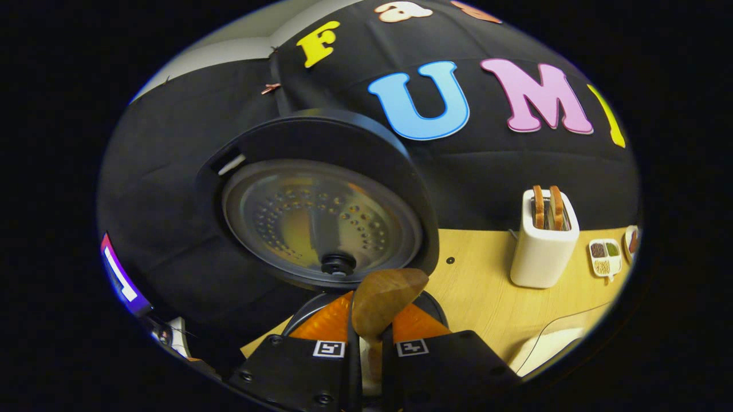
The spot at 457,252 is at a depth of 48.0 centimetres.
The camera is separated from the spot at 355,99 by 53.1 centimetres.
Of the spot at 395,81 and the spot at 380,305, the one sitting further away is the spot at 395,81.
